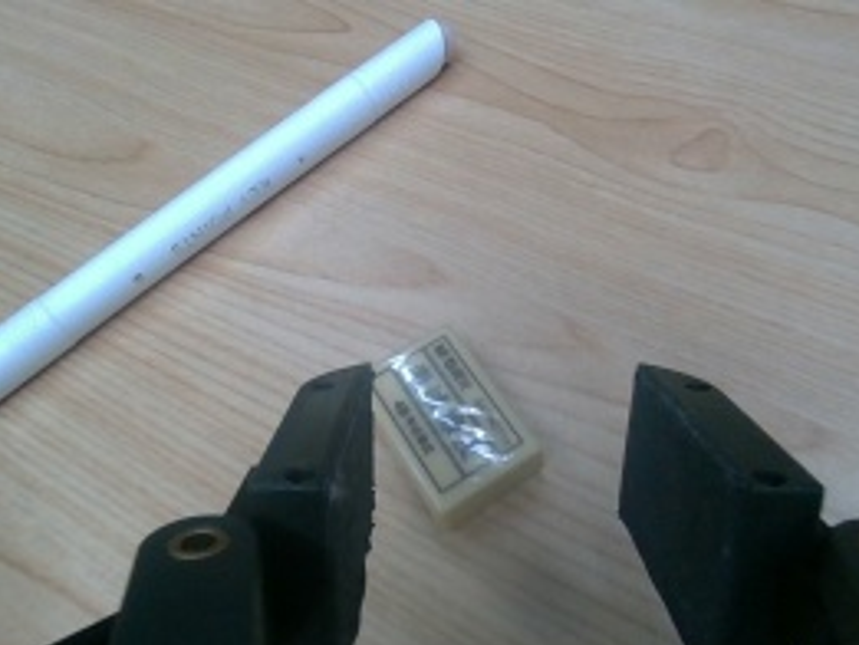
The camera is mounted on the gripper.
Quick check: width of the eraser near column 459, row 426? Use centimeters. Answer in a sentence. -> Width-wise, the eraser near column 459, row 426 comes in at 2.2 centimeters.
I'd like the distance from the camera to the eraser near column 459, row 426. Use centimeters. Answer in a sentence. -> The estimated depth of the eraser near column 459, row 426 from the camera is 13.0 centimeters.
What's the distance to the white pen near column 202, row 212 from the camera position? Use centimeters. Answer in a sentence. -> The white pen near column 202, row 212 lies at roughly 16.5 centimeters from the camera.
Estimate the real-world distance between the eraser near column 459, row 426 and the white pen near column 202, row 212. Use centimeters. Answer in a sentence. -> Measured point to point, the eraser near column 459, row 426 and the white pen near column 202, row 212 are 8.3 centimeters apart.
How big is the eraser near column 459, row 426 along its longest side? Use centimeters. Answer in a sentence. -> The span of the eraser near column 459, row 426 along its longest direction is 3.3 centimeters.
